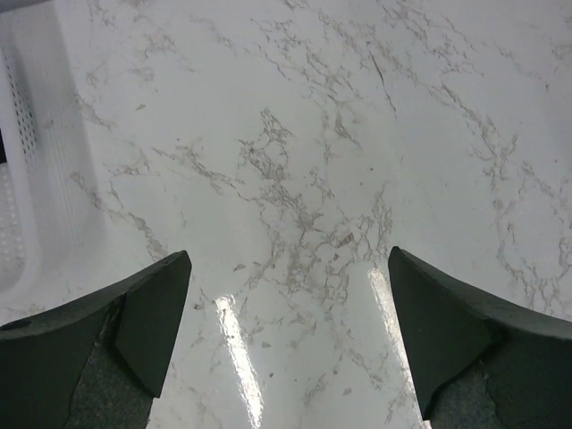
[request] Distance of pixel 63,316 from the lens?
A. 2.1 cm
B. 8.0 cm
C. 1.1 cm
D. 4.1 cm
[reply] B. 8.0 cm
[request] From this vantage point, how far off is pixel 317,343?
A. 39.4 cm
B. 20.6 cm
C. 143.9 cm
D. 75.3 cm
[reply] A. 39.4 cm
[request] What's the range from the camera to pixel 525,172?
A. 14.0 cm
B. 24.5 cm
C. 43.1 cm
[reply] C. 43.1 cm
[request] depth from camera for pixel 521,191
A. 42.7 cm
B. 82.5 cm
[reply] A. 42.7 cm
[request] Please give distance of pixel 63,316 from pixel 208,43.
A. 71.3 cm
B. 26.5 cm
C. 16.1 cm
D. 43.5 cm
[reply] D. 43.5 cm
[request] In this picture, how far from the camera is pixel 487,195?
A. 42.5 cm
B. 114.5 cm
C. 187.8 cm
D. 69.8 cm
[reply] A. 42.5 cm
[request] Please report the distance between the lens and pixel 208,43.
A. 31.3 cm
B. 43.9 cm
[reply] B. 43.9 cm
